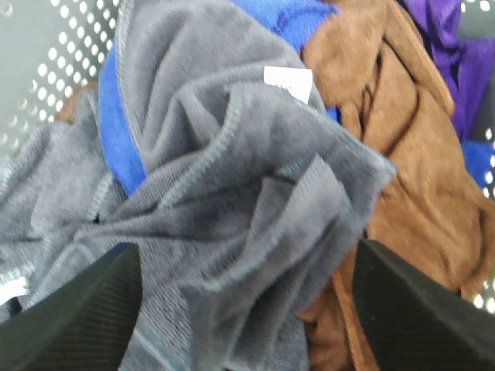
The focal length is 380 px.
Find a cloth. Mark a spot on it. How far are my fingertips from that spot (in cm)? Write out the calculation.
Where the fingertips would meet: pixel (245, 268), depth ~ 12.1 cm
Cloth: pixel (255, 199), depth ~ 19.6 cm
Ahead = object depth - fingertip depth = 19.6 - 12.1 = 7.5 cm
Right of the fingertips ~ 0.5 cm
Down from the fingertips ~ -1.6 cm
Distance = sqrt(ahead**2 + right**2 + down**2) = sqrt(7.5**2 + 0.5**2 + (-1.6)**2) = 7.7 cm
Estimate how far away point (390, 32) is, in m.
0.220
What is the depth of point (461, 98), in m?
0.260
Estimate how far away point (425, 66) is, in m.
0.214
